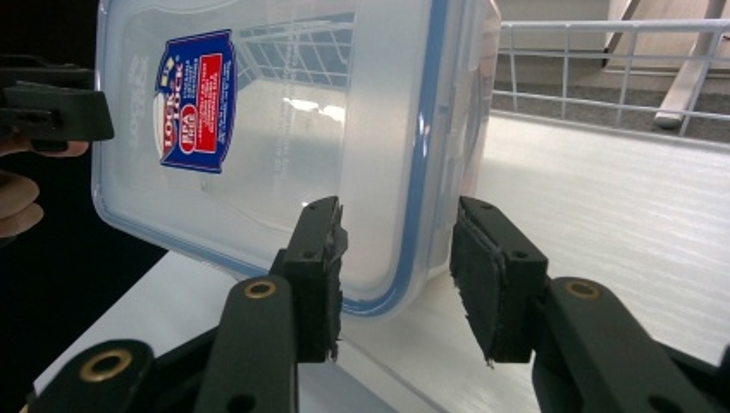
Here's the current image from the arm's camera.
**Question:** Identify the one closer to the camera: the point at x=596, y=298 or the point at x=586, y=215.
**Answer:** The point at x=596, y=298.

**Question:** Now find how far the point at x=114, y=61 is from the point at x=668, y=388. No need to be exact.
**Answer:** 28 centimetres.

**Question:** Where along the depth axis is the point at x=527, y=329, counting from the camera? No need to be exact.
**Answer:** 7 centimetres.

